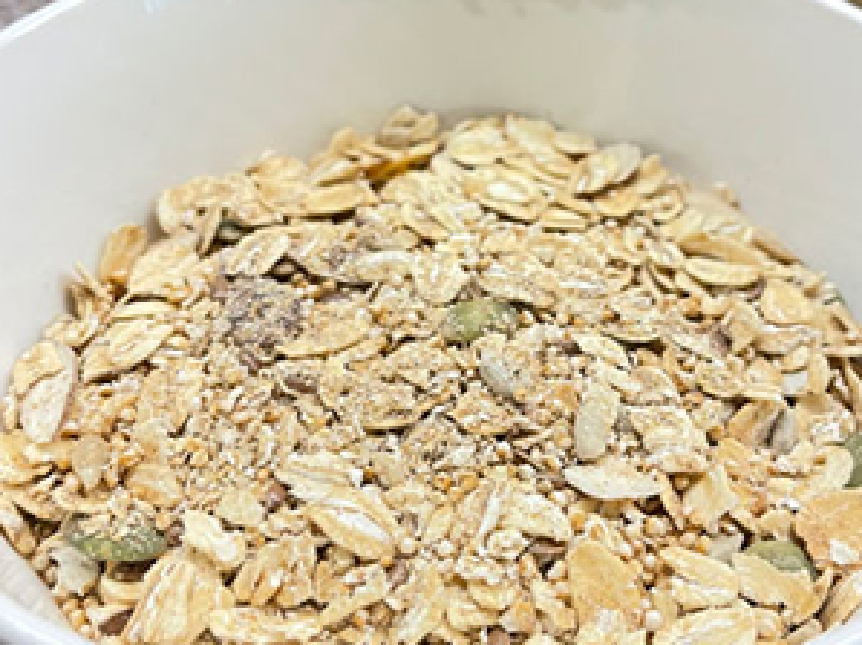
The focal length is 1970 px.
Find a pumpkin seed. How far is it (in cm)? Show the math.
Pixel: (122, 545)
Endpoints: (73, 545), (165, 542)
Size in pixels = sqrt((165 - 73)**2 + (545 - 542)**2) = 92 px
True size ~ 1.2 cm
Distance from the camera = focal length * true size / size in pixels = 1970 * 1.2 / 92 = 25.7 cm
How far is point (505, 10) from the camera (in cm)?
31.6
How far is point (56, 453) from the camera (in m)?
0.265
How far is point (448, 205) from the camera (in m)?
0.304
